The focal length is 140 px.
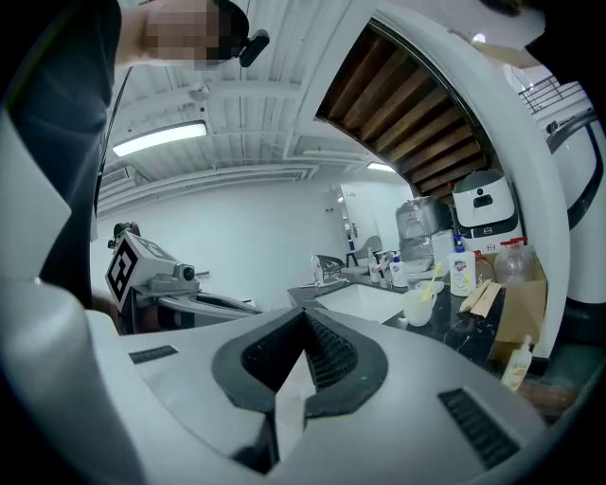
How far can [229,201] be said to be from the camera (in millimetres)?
2359

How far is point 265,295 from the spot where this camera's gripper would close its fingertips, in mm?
2467

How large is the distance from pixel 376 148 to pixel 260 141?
5.800 feet

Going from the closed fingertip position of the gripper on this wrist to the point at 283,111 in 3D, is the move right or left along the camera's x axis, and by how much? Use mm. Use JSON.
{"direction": "left", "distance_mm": 261}

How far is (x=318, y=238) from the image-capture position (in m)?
2.767

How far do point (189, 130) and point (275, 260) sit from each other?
2190 mm

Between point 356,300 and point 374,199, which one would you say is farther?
point 374,199

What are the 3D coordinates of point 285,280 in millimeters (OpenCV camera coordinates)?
(-325, 749, 2444)

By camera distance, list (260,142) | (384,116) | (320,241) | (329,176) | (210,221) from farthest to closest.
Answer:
(329,176) > (320,241) > (210,221) > (260,142) > (384,116)

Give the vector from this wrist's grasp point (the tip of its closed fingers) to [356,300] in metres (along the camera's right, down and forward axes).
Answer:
(0.255, 0.241, 0.513)

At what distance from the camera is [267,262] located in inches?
94.66

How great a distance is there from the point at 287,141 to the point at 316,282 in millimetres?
1845

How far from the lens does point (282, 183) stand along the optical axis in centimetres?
271.7

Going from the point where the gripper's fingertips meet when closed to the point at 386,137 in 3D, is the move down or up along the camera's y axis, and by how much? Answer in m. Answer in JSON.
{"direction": "up", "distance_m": 1.395}

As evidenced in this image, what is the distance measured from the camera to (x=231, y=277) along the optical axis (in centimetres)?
218.6

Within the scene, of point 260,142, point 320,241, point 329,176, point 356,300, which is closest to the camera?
point 356,300

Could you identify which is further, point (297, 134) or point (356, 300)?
point (297, 134)

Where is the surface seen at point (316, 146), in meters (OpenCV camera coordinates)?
(0.230, -1.657, 2.304)

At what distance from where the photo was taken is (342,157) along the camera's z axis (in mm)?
2489

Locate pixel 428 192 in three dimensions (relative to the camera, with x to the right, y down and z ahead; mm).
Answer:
(2119, -777, 1913)

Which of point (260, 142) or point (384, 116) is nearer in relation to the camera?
point (384, 116)

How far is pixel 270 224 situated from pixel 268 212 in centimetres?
21.8

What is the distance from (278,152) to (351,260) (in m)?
2.209

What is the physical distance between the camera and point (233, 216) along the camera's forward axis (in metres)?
2.347

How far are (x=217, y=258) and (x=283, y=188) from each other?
1.760m

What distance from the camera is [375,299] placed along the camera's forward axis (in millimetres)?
565

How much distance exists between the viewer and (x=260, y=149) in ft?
7.010
